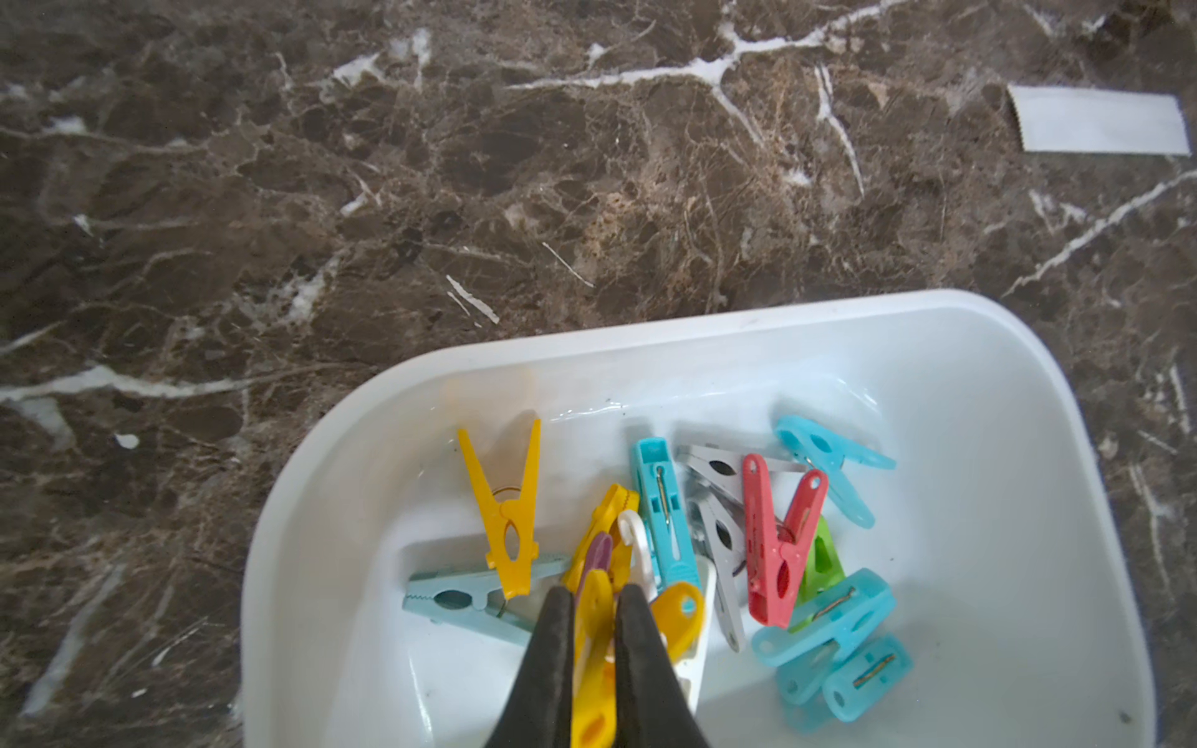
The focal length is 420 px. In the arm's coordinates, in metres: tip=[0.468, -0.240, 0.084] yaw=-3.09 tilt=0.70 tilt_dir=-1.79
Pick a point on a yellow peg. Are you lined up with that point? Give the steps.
Yellow peg: at (592, 679)
Where the gripper would land, going straight down: (586, 601)
Offset right in the image ~ 0.000 m
Offset up in the image ~ -0.013 m
Image right, in the arm's axes = (cos(yaw), sin(yaw)) = (cos(-3.09), sin(-3.09)) = (-0.999, -0.052)
Image up, in the arm's axes = (-sin(yaw), cos(yaw)) = (0.052, -0.999)
Move = offset right * image right + offset up * image up = 0.000 * (-0.999, -0.052) + (-0.013) * (0.052, -0.999) = (-0.001, 0.013) m
Target = tip + move = (0.468, -0.240) + (-0.001, 0.013) = (0.467, -0.227) m
Length of the move = sqrt((-0.001)**2 + 0.013**2) = 0.013 m
Lined up (within 0.02 m)? 0.013 < 0.02, so yes
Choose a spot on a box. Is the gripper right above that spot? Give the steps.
Box: at (646, 333)
Where the gripper would land, going straight down: (586, 601)
Offset right in the image ~ 0.014 m
Offset up in the image ~ 0.061 m
Image right, in the arm's axes = (cos(yaw), sin(yaw)) = (cos(-3.09), sin(-3.09)) = (-0.999, -0.052)
Image up, in the arm's axes = (-sin(yaw), cos(yaw)) = (0.052, -0.999)
Move = offset right * image right + offset up * image up = 0.014 * (-0.999, -0.052) + 0.061 * (0.052, -0.999) = (-0.011, -0.062) m
Target = tip + move = (0.468, -0.240) + (-0.011, -0.062) = (0.457, -0.302) m
Length of the move = sqrt((-0.011)**2 + (-0.062)**2) = 0.063 m
Lined up (within 0.02 m)? 0.063 >= 0.02, so no
